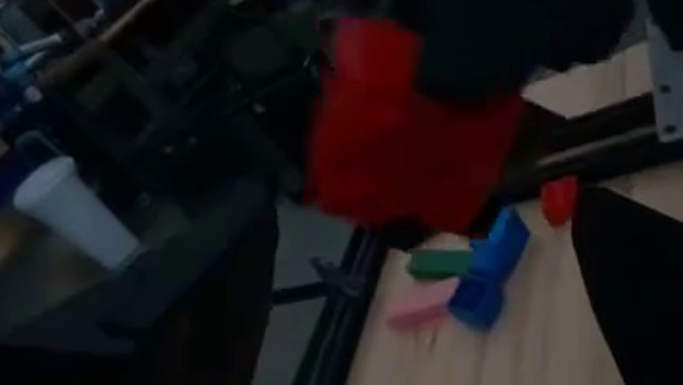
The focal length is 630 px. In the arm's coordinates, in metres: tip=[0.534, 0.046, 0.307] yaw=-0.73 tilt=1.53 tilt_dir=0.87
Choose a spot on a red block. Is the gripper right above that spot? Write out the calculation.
Red block: at (391, 131)
Spot straight below the gripper: (442, 216)
Error right in the picture ≈ 0.001 m
Error up in the picture ≈ 0.002 m
Picture right, in the arm's axes = (cos(yaw), sin(yaw)) = (cos(-0.73), sin(-0.73)) = (0.745, -0.667)
Picture up, in the arm's axes = (-sin(yaw), cos(yaw)) = (0.667, 0.745)
Move = error right × picture right + error up × picture up = 0.001 × (0.745, -0.667) + 0.002 × (0.667, 0.745) = (0.002, 0.001) m
Goal = tip + move = (0.534, 0.046) + (0.002, 0.001) = (0.536, 0.047) m
Length of the move = √(0.002² + 0.001²) = 0.002 m
Lined up (within 0.02 m)? 0.002 < 0.02, so yes
